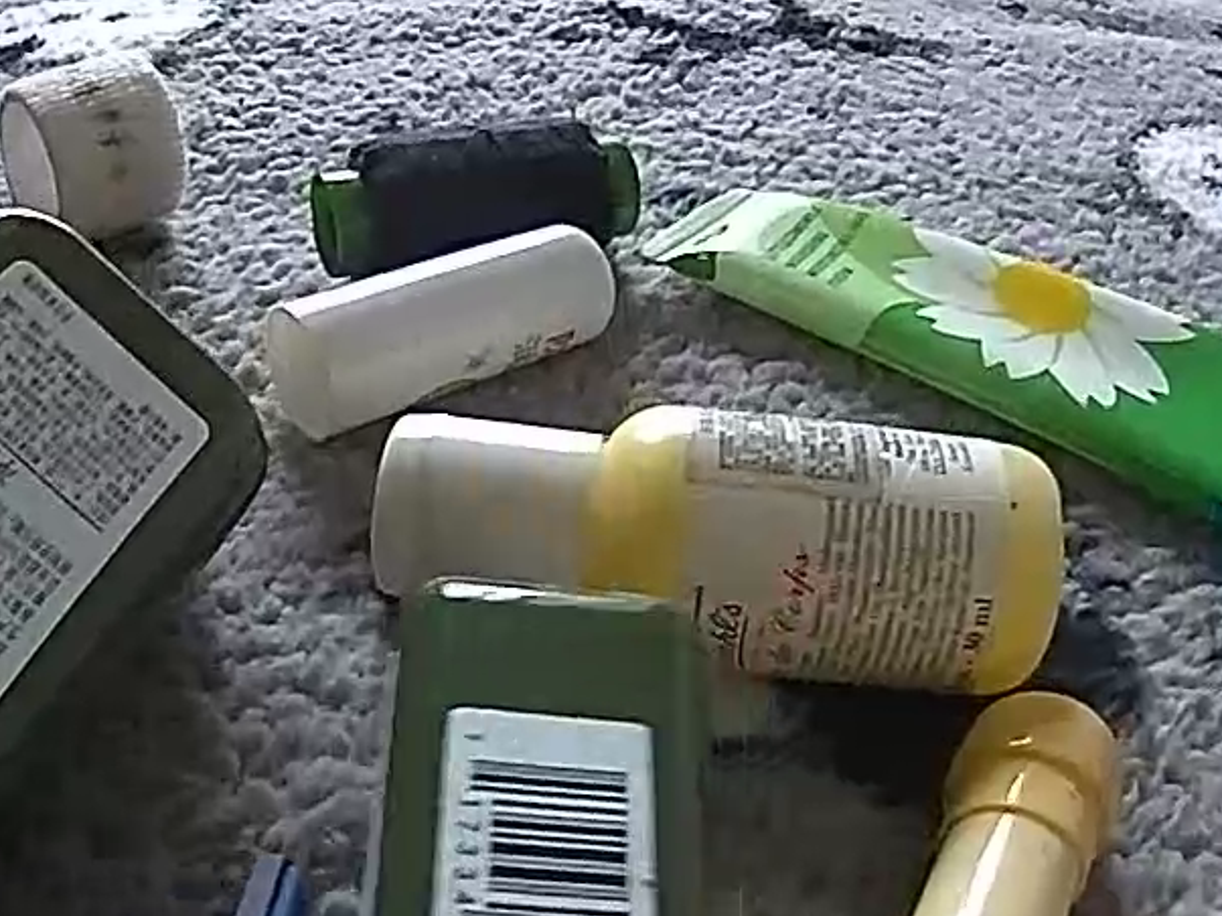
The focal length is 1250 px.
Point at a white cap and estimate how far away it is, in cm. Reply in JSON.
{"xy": [485, 507], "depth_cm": 14.5}
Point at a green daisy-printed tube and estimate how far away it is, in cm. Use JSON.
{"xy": [1048, 343], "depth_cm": 19.1}
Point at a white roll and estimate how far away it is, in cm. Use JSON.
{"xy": [94, 144], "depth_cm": 20.1}
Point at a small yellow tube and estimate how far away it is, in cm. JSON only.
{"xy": [1000, 890], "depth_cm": 11.5}
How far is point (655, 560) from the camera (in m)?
0.139
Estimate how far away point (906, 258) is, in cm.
20.7
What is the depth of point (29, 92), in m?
0.199
